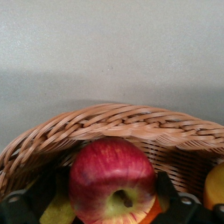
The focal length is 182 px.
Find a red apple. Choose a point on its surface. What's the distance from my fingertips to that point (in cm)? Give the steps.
Where the fingertips would meet: at (106, 182), depth ≈ 16.4 cm
Red apple: at (112, 182), depth ≈ 12.3 cm
Ahead = object depth − fingertip depth = 12.3 − 16.4 = -4.1 cm
Right of the fingertips ≈ 0.7 cm
Down from the fingertips ≈ -1.5 cm
Total distance = √(ahead² + right² + down²) = √((-4.1)² + 0.7² + (-1.5)²) = 4.4 cm
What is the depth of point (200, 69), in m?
0.177
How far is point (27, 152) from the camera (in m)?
0.124
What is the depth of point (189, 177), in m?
0.190
